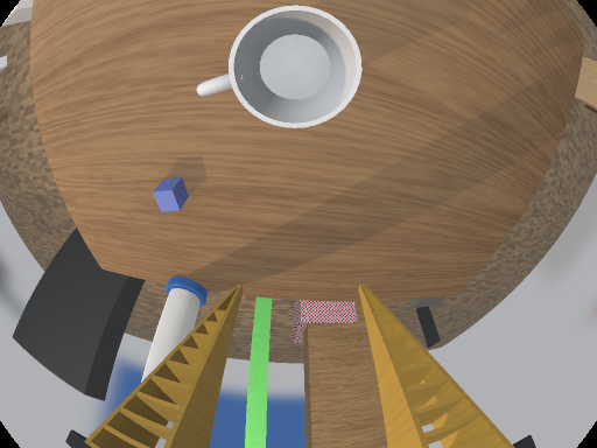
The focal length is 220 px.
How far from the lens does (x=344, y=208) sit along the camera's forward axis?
0.924 feet

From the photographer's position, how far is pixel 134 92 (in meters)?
0.170

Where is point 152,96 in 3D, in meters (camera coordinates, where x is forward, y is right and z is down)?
(0.177, -0.159, -0.139)

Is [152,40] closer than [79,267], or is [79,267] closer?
[152,40]

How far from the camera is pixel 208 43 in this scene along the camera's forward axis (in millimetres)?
150

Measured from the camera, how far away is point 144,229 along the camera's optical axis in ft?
0.984

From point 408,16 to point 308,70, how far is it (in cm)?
12.2

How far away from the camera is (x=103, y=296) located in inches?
30.37

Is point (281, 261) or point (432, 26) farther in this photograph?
point (281, 261)

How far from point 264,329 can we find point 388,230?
111.9cm

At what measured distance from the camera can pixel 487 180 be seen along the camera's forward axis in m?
0.247

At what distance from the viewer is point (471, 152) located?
22.1 cm

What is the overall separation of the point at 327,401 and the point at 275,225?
4.711 ft

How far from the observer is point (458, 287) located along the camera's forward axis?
0.441 metres

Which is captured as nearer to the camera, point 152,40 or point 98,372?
point 152,40

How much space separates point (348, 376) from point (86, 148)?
1710mm

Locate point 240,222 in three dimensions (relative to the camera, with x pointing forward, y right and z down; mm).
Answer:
(294, -78, -2)
